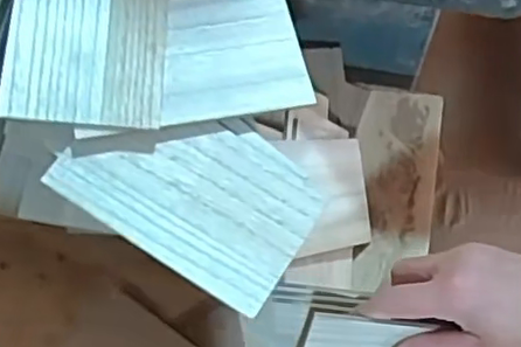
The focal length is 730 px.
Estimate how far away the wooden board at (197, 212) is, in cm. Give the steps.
Edge pixels: (62, 152), (274, 289)
Actual size ~ 16.2 cm
Apparent size = sqrt((274 - 62)**2 + (289 - 152)**2) = 252 px
Distance from the camera = focal length * actual size / apparent size = 730 * 16.2 / 252 = 46.9 cm
